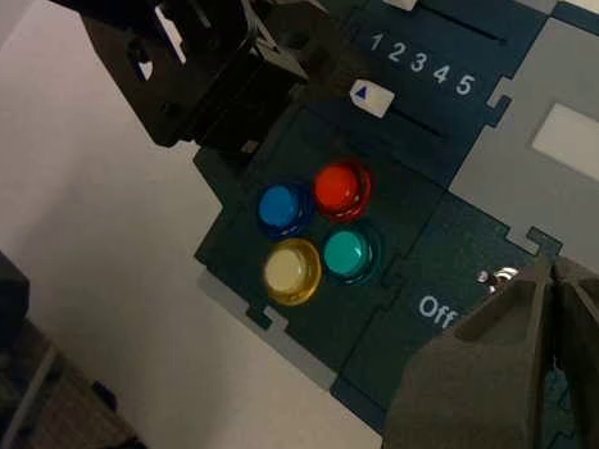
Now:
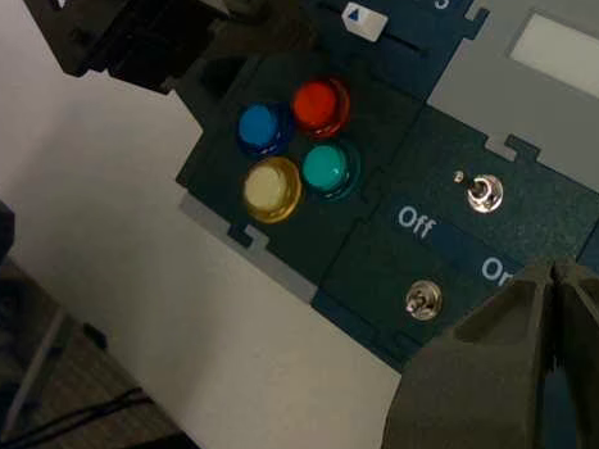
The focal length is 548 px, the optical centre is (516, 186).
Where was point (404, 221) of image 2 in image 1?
[425, 310]
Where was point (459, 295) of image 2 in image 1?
hidden
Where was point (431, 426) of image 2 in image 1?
on the gripper
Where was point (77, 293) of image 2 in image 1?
[87, 350]
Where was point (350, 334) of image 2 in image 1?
[370, 424]
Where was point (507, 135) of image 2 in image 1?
[529, 227]
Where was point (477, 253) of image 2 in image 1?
hidden
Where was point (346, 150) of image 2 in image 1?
[367, 236]
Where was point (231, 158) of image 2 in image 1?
[251, 237]
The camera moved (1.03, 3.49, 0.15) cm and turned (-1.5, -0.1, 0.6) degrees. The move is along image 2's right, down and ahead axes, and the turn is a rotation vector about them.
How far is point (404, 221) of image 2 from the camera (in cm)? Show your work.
Match in image 1: (425, 310)
Lens distortion: small
With the camera's turn undone = (425, 310) rotated by (1.5, 0.1, -0.6) degrees = (428, 296)
Parallax in y = 296 - 221 = 75 px
Pixels from centre = 296 - 186 = 110 px
Depth = (focal length · move down - pixels from centre · move ahead) / parallax = (548 · 3.49 - 110 · 0.15) / 75 = (1912.52 - 16.5) / 75 = 1896.02 / 75 = 25.3 cm
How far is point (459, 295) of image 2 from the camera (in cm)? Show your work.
Match in image 1: hidden, so can't triangulate
Estimated depth ≈ 23.5 cm
